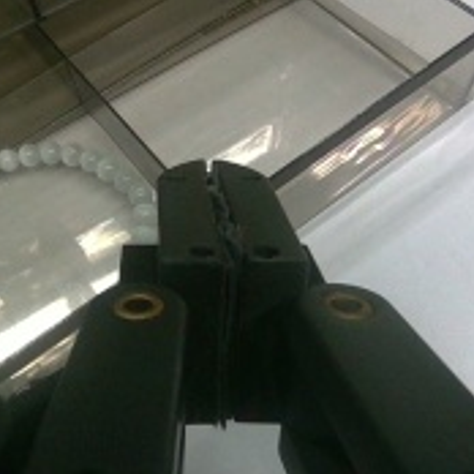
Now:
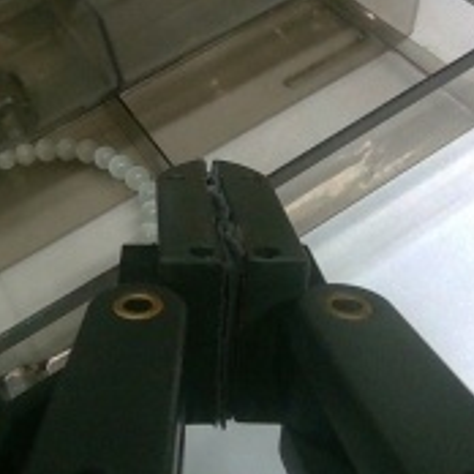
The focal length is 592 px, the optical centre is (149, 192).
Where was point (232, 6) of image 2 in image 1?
out of view
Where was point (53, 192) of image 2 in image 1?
out of view
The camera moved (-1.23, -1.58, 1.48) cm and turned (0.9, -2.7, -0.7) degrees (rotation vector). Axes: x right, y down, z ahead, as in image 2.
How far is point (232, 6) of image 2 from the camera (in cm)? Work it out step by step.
Same point in image 1: out of view, so can't triangulate
Depth ~ 12.1 cm
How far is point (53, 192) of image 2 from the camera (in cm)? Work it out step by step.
Same point in image 1: out of view, so can't triangulate
Depth ~ 15.2 cm
